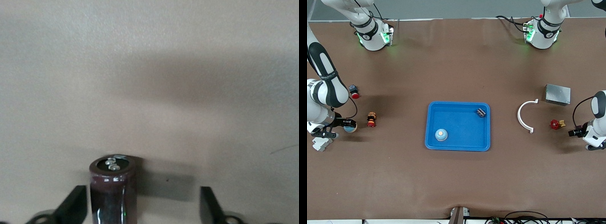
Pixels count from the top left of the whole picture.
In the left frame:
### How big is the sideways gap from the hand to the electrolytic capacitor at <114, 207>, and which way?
Left: 16 millimetres.

